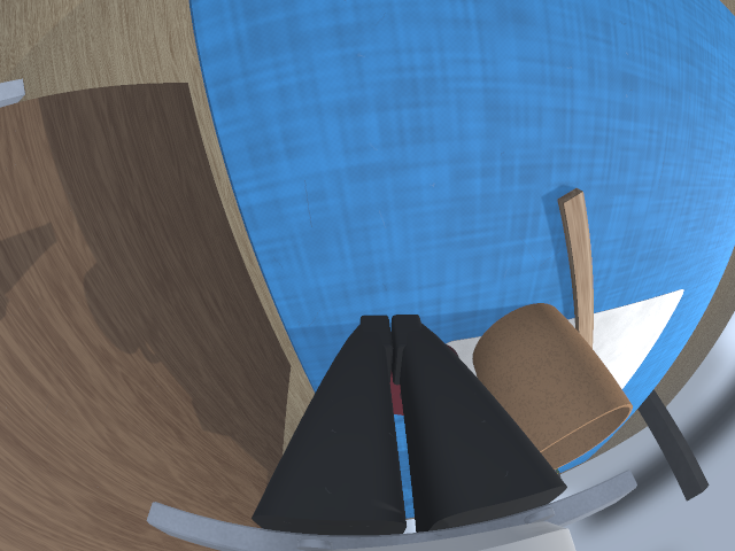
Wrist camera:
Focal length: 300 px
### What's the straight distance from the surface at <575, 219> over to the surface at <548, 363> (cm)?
Approx. 9 centimetres.

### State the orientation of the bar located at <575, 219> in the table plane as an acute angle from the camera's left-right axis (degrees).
Approx. 58 degrees.

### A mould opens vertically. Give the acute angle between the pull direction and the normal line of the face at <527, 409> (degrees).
Approx. 89 degrees.

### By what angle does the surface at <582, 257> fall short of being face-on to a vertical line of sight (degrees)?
Approx. 0 degrees.

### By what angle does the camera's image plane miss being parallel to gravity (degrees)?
Approx. 56 degrees.

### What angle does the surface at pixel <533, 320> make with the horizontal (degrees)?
Approx. 86 degrees.

